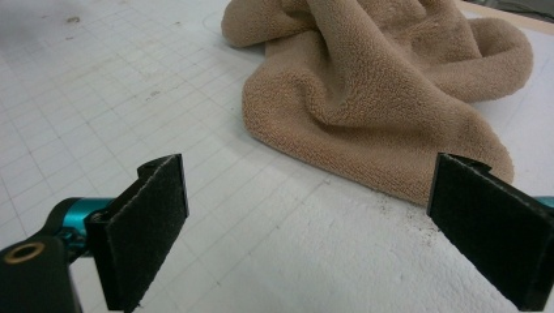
I'm wondering how far the towel seen at (379, 78) is from the spot at pixel (416, 208). (Unit: mm) Return JSON.
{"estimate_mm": 85}
Has the towel seen at (379, 78) got more than 130 mm of space between it and the camera? Return JSON.
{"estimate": true}
depth from camera for the spot at pixel (225, 123)
(Unit: mm) Return JSON.
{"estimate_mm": 242}
How far do you reckon the spot at pixel (238, 115) is from the spot at pixel (409, 279), in mm? Return JSON.
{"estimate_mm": 174}
Find the distance between the spot at pixel (187, 82) and the camera. (Unit: mm) Return JSON.
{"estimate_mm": 282}
